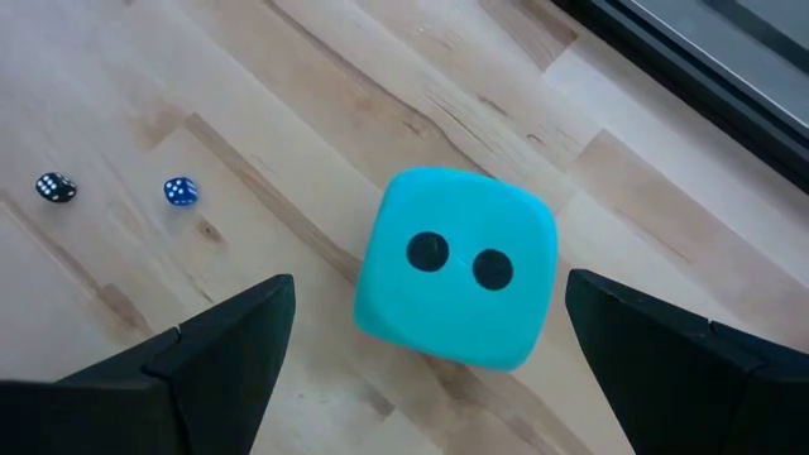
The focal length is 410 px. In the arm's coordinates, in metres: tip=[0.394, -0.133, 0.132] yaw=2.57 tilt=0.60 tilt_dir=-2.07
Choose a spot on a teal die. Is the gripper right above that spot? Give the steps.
Teal die: at (456, 268)
Where the gripper would land: (435, 306)
Offset right in the image ≈ 0.009 m
Offset up in the image ≈ 0.015 m
Image right, in the arm's axes = (cos(yaw), sin(yaw)) = (cos(2.57), sin(2.57)) = (-0.841, 0.541)
Image up, in the arm's axes = (-sin(yaw), cos(yaw)) = (-0.541, -0.841)
Move = offset right × image right + offset up × image up = 0.009 × (-0.841, 0.541) + 0.015 × (-0.541, -0.841) = (-0.016, -0.008) m
New position = tip + move = (0.394, -0.133) + (-0.016, -0.008) = (0.378, -0.141) m
Distance to move = √((-0.016)² + (-0.008)²) = 0.018 m
Lined up (within 0.02 m)? 0.018 < 0.02, so yes
